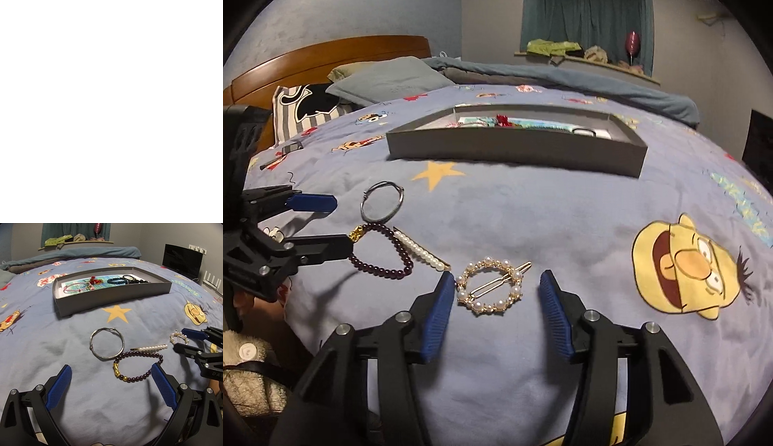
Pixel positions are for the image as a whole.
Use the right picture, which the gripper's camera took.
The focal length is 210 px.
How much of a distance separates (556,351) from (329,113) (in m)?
1.116

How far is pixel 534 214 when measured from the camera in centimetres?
14.9

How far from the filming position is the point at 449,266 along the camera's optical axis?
0.444 ft

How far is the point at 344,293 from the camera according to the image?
0.119 meters

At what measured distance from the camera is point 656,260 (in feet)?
0.364

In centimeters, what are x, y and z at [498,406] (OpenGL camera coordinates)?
(0.1, -8.7, -7.3)

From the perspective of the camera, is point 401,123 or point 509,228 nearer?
point 509,228

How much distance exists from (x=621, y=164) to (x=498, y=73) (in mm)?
1237

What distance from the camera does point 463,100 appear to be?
0.611 m

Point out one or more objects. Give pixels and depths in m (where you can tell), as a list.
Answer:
- wooden headboard [326, 58]
- plush toy [243, 378]
- round pearl clip [490, 290]: 0.120 m

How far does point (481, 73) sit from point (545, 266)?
1.358 meters

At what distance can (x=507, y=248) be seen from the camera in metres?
0.139

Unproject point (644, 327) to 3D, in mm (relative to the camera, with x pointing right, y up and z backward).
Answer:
(61, -42, -62)

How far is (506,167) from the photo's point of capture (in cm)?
19.1

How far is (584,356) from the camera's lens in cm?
6.1

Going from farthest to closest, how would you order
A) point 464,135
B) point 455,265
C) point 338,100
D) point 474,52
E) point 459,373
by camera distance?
point 474,52, point 338,100, point 464,135, point 455,265, point 459,373

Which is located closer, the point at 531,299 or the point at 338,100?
the point at 531,299

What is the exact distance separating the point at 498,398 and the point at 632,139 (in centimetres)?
26.2
